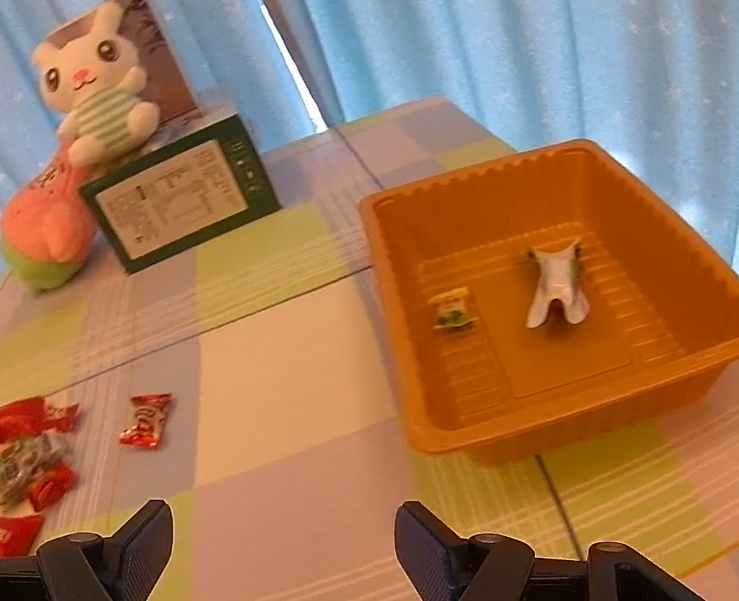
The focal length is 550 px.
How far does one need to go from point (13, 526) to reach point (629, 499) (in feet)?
1.392

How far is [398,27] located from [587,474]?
75.0cm

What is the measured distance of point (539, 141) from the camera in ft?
2.925

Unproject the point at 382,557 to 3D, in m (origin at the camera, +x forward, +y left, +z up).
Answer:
(0.283, -0.010, -0.138)

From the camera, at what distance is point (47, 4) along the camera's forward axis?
0.761m

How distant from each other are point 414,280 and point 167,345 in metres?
0.233

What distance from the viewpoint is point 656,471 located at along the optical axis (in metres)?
0.275

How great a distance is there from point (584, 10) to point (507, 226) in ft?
1.815

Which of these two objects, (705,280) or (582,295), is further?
(582,295)

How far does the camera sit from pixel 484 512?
288 millimetres

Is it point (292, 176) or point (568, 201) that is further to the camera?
point (292, 176)

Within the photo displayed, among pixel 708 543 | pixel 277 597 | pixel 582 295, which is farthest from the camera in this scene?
pixel 582 295

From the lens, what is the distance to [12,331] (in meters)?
0.630

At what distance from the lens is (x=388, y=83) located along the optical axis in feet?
2.909

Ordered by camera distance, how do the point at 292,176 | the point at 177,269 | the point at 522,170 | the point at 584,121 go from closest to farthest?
the point at 522,170 < the point at 177,269 < the point at 292,176 < the point at 584,121

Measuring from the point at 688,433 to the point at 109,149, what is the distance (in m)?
0.611

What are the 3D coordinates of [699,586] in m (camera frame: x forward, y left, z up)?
(0.217, -0.172, -0.131)

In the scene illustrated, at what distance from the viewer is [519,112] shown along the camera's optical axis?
87.8 centimetres

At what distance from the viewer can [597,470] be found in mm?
288

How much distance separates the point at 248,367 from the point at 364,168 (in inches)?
12.94

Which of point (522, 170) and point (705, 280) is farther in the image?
point (522, 170)

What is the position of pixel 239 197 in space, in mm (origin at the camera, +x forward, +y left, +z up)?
(623, 145, 120)

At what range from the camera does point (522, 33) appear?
2.590ft
